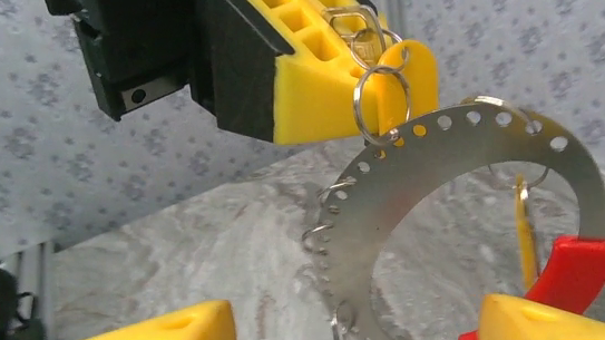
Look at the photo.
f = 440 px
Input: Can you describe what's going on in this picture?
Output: A yellow and black robotic gripper is at a curved metal plate with small rings through its holes, above a marbled surface in front of patterned wallpaper.
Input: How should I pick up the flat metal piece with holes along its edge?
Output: Grip its flat faces gently
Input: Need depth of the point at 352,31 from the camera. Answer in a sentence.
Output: Looking through the camera, the point at 352,31 is about 0.14 meters away.
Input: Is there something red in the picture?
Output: Yes, on the right side
